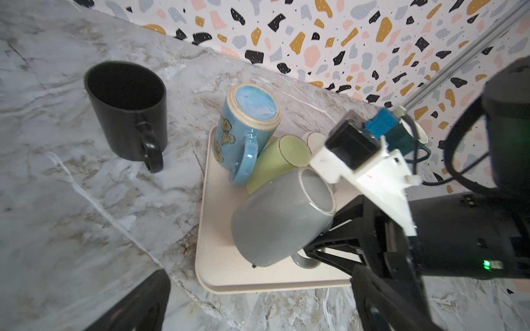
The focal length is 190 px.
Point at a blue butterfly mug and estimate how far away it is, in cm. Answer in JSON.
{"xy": [251, 115], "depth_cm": 24.4}
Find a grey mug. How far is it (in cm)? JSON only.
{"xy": [288, 211], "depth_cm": 16.6}
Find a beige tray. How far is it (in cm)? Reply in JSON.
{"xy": [227, 274], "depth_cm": 24.8}
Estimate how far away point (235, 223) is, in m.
0.210
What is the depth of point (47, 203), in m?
0.215
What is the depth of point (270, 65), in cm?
57.2
